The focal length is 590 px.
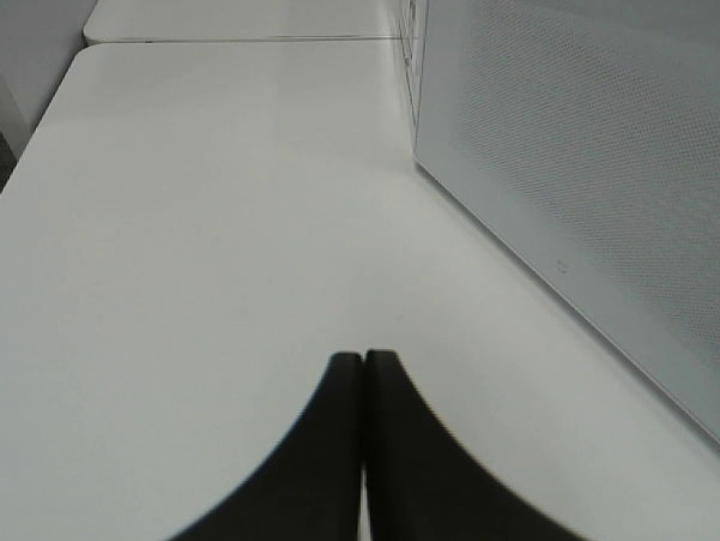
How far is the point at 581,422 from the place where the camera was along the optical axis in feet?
1.253

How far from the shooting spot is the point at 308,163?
0.545 m

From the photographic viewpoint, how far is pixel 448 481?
0.074 meters

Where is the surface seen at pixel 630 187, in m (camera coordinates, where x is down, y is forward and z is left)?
(-0.047, 0.334, -0.153)

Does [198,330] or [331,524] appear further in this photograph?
[198,330]

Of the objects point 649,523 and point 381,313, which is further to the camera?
point 381,313

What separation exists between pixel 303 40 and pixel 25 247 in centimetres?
38.4

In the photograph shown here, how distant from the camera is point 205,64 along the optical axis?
0.653 m

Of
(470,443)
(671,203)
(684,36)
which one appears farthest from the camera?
(470,443)

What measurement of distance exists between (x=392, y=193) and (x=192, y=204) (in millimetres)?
174

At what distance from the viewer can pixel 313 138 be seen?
56.8 centimetres

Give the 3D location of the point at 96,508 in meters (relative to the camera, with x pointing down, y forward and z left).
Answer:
(0.135, 0.349, 0.150)

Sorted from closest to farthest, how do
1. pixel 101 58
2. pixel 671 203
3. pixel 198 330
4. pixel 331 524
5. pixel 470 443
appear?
1. pixel 331 524
2. pixel 671 203
3. pixel 470 443
4. pixel 198 330
5. pixel 101 58

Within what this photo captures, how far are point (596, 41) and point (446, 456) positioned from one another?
0.977 ft

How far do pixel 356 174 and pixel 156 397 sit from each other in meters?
0.256

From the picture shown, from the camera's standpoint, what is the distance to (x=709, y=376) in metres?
0.347

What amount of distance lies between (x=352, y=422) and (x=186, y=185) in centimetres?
47.3

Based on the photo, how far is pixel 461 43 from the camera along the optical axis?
1.344ft

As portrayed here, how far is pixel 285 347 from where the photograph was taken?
417 millimetres

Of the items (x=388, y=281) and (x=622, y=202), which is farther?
(x=388, y=281)

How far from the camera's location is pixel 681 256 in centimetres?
32.4

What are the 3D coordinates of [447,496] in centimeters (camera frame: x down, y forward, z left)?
(2.6, 7.1, -1.0)

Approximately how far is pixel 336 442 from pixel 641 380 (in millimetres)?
372
